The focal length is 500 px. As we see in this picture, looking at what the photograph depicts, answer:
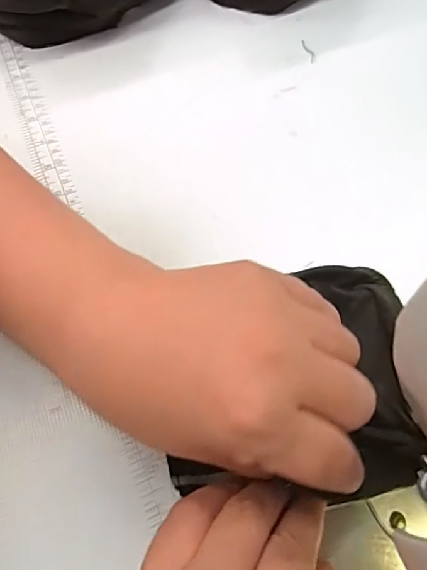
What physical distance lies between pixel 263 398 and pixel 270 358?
0.014m

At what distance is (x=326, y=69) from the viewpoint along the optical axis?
38.7cm

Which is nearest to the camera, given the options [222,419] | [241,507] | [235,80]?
[222,419]

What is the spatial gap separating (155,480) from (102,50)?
0.324 meters

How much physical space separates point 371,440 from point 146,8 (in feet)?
1.269

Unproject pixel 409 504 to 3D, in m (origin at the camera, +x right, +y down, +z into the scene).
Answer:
(0.092, 0.099, 0.255)

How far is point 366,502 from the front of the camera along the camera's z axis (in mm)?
257

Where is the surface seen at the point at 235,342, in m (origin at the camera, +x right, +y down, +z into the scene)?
(0.009, 0.020, 0.196)

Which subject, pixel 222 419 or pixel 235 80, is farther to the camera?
pixel 235 80

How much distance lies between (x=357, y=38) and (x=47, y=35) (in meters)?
0.264

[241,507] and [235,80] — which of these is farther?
[235,80]

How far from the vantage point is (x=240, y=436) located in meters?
0.189

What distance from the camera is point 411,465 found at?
0.852 feet

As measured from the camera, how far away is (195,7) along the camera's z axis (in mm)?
420

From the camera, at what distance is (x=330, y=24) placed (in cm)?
40.4

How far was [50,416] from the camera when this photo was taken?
286 millimetres

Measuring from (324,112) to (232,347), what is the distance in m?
0.259

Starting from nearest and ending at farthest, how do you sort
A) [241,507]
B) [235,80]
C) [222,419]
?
[222,419] < [241,507] < [235,80]

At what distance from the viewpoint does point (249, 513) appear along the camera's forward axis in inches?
8.40

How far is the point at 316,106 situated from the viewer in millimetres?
380

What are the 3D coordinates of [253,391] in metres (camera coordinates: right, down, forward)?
(0.015, 0.036, 0.187)

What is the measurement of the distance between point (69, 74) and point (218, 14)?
0.144 m
